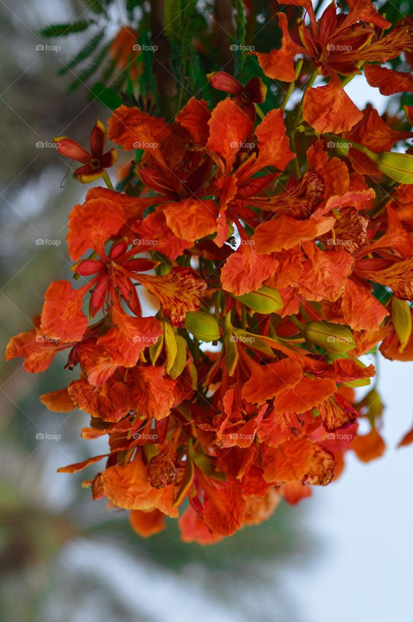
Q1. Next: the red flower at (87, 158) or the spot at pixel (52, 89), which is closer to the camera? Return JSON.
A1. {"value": "red flower at (87, 158)"}

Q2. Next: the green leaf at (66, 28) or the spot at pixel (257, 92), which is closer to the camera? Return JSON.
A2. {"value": "spot at pixel (257, 92)"}

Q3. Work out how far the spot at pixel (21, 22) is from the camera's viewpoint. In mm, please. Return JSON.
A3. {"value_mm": 565}

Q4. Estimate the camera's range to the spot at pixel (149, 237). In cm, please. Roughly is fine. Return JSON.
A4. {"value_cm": 39}

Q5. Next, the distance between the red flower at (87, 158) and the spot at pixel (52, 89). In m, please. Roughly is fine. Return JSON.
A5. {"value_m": 0.19}

